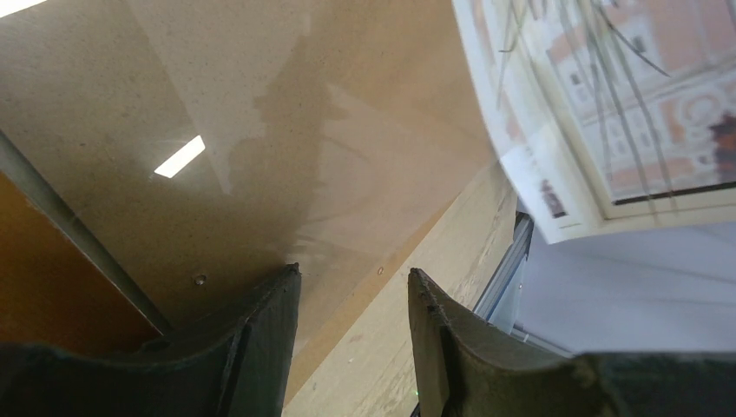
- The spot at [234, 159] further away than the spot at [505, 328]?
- no
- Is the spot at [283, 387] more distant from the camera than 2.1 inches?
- yes
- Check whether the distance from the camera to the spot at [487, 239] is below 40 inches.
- yes
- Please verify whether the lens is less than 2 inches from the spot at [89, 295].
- no
